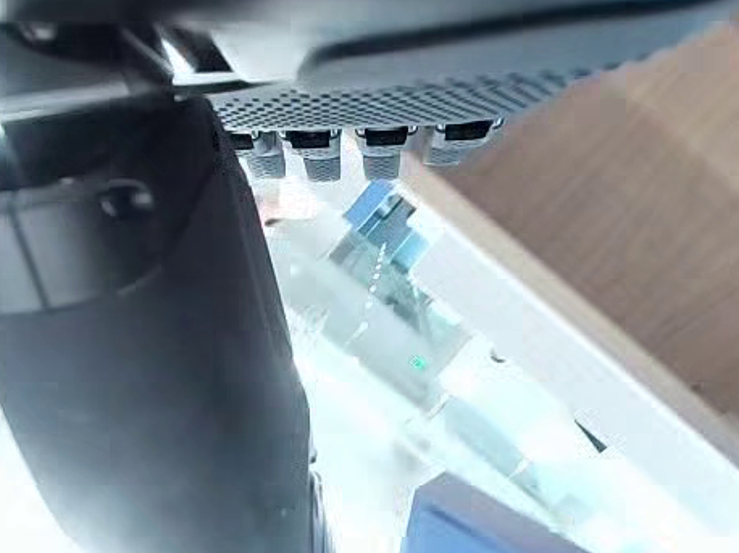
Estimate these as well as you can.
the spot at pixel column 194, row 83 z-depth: 5.8cm.
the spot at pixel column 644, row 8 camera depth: 4.8cm.
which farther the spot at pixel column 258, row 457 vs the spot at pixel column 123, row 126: The spot at pixel column 258, row 457.
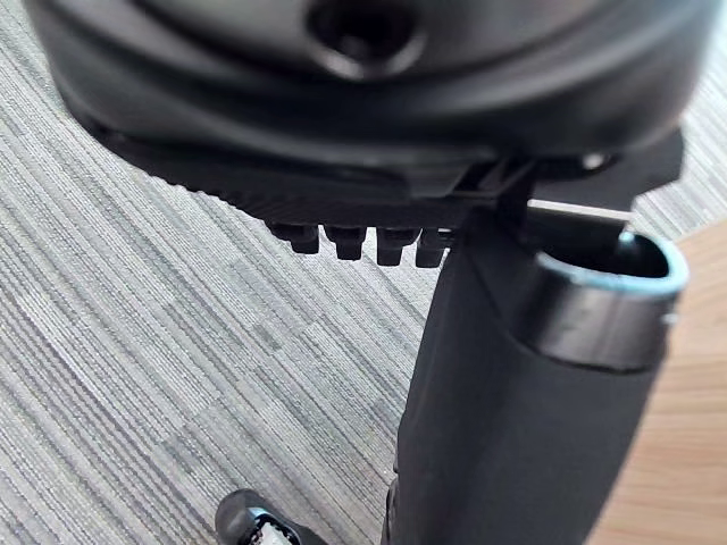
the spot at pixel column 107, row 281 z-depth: 45.0cm.
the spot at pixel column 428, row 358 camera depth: 6.8cm.
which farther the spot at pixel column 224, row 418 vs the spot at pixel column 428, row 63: The spot at pixel column 224, row 418.
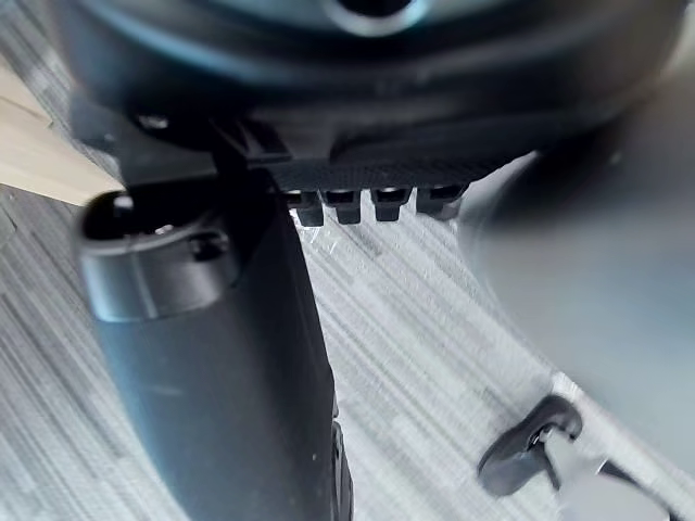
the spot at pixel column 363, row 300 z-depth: 58.8cm.
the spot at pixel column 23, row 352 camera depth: 68.8cm.
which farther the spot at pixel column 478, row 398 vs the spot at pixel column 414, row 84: The spot at pixel column 478, row 398.
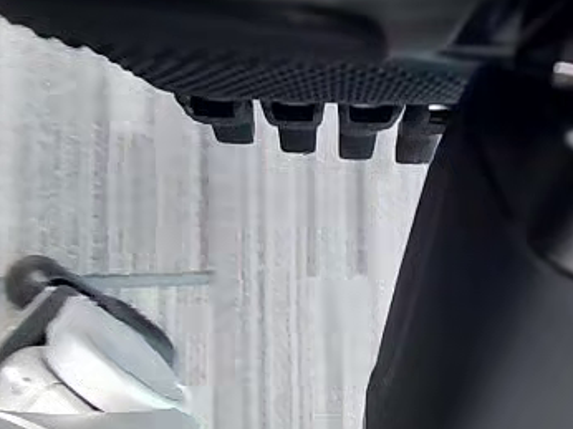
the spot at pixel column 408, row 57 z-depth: 5.1cm.
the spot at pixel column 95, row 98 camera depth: 59.1cm.
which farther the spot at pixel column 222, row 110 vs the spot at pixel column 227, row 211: The spot at pixel column 227, row 211.
